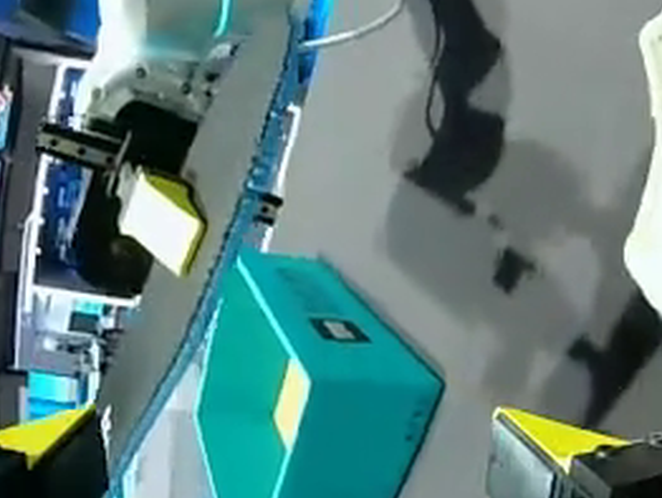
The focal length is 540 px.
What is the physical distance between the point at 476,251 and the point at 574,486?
1.386 feet

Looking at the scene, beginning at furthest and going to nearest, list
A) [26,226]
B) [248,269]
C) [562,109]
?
[26,226] > [248,269] > [562,109]

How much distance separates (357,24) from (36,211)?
475.3cm

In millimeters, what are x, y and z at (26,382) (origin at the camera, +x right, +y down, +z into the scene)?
(-3330, 1506, 5078)

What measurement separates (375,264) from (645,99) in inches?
15.45

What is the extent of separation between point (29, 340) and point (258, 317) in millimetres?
5028

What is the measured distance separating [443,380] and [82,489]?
44.4 cm

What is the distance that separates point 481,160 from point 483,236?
7.4cm

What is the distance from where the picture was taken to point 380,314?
2.052 feet

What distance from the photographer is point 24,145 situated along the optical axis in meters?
4.76

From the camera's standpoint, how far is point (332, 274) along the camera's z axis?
755 mm

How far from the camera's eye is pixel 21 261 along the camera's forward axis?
16.009ft

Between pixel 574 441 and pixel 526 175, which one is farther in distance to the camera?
pixel 526 175

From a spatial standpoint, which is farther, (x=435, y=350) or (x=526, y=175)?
(x=435, y=350)

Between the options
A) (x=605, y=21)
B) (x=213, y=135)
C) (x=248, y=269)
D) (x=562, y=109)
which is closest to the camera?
(x=213, y=135)

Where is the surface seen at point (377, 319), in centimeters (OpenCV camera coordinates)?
(5.4, 8.2, 61.7)

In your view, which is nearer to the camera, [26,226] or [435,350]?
[435,350]

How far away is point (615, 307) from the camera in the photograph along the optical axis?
0.33 meters

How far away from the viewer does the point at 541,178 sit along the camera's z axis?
41.5cm

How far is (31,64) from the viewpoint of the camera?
4.62 metres

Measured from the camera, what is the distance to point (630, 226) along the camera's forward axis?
329 millimetres

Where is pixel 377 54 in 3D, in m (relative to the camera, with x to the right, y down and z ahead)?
(0.067, -0.278, 0.729)

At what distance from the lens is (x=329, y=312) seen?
0.60 metres
